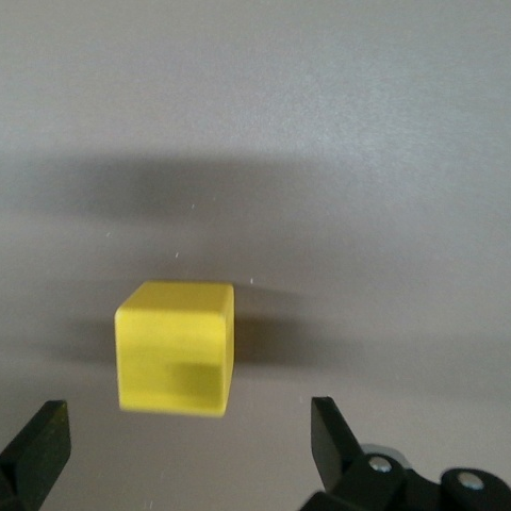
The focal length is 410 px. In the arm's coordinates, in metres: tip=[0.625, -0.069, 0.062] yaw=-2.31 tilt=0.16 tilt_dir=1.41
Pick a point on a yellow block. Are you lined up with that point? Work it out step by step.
Yellow block: at (174, 325)
Where the gripper would land: (199, 379)
Gap right in the image ≈ -0.012 m
Gap up in the image ≈ 0.026 m
Image right, in the arm's axes = (cos(yaw), sin(yaw)) = (cos(-2.31), sin(-2.31)) = (-0.674, -0.739)
Image up, in the arm's axes = (-sin(yaw), cos(yaw)) = (0.739, -0.674)
Move = gap right × image right + gap up × image up = -0.012 × (-0.674, -0.739) + 0.026 × (0.739, -0.674) = (0.027, -0.009) m
New position = tip + move = (0.625, -0.069) + (0.027, -0.009) = (0.652, -0.078) m
Distance to move = √(0.027² + (-0.009)²) = 0.028 m
Lined up (within 0.02 m)? 0.028 ≥ 0.02, so no
